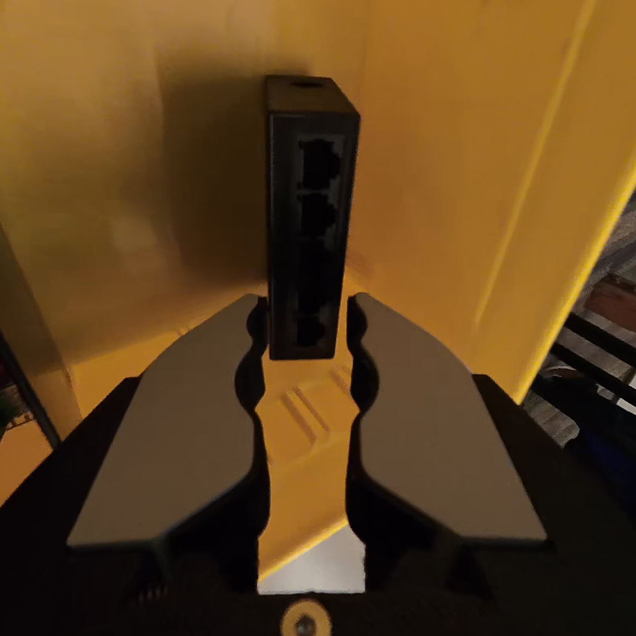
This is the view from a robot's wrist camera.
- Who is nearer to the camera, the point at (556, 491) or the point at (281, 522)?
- In this photo, of the point at (556, 491) and the point at (281, 522), the one closer to the camera is the point at (556, 491).
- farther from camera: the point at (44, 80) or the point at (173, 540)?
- Seen from the camera, of the point at (44, 80) and the point at (173, 540) the further one is the point at (44, 80).
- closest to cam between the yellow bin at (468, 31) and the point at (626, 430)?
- Depth-wise, of the yellow bin at (468, 31) and the point at (626, 430), the nearer is the yellow bin at (468, 31).
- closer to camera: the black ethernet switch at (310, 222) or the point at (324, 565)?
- Weighing the black ethernet switch at (310, 222) against the point at (324, 565) for camera distance, the nearer is the black ethernet switch at (310, 222).
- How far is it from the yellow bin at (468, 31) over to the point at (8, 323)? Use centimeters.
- The 3D distance between the yellow bin at (468, 31) and the point at (8, 323) comes to 14.1 cm.
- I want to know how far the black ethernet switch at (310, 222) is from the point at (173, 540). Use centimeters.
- The point at (173, 540) lies at a distance from the black ethernet switch at (310, 222) of about 8.9 cm.
